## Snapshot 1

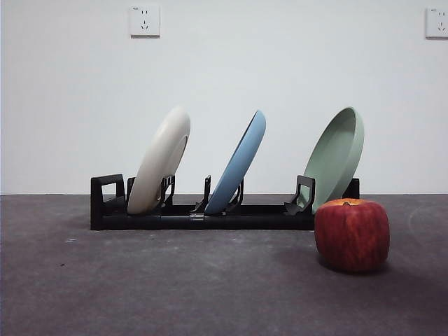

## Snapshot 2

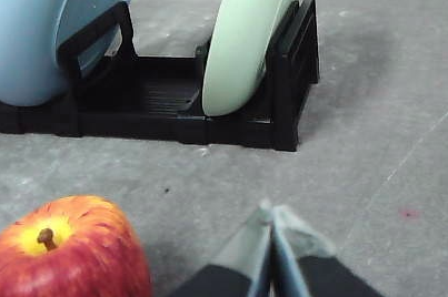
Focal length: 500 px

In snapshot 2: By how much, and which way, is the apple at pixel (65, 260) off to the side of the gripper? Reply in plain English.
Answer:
85 mm left, approximately.
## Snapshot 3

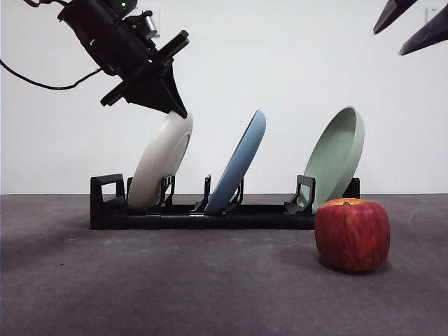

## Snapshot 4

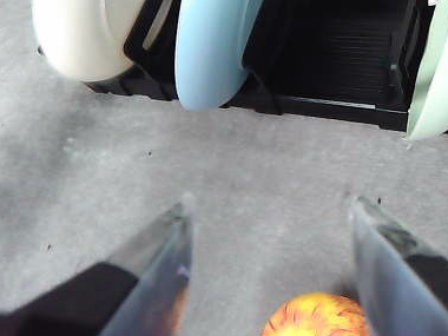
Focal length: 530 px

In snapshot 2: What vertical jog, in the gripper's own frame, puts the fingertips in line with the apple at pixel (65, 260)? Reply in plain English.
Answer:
You need 55 mm down.
